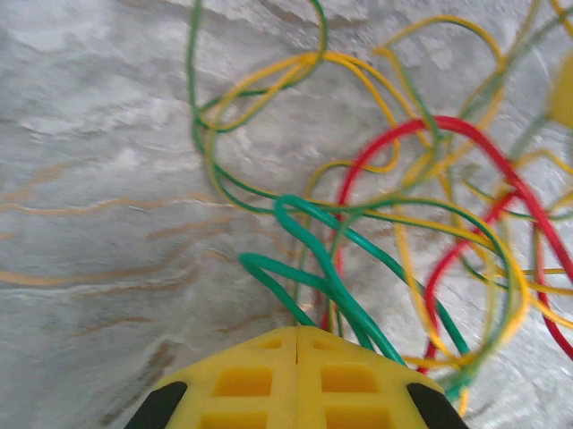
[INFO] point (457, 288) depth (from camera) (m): 0.129
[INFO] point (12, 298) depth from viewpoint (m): 0.078
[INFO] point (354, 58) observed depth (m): 0.119
